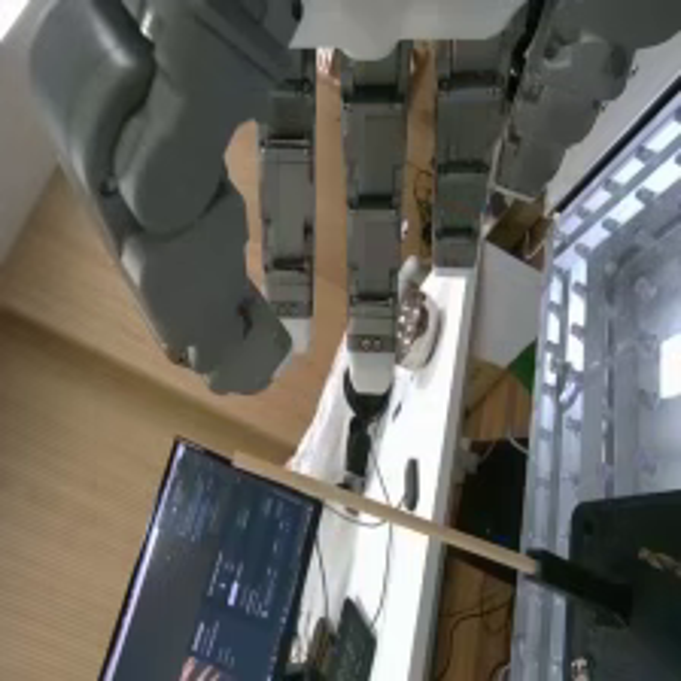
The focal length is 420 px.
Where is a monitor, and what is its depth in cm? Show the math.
Location: (217, 591)
Edges: (140, 559), (297, 609)
Apparent size = sqrt((297 - 140)**2 + (609 - 559)**2) = 165 px
True size ~ 32.0 cm
Depth = focal length * true size / apparent size = 420 * 32.0 / 165 = 81.5 cm
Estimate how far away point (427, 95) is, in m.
2.979
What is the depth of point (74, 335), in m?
2.322
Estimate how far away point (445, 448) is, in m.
0.589
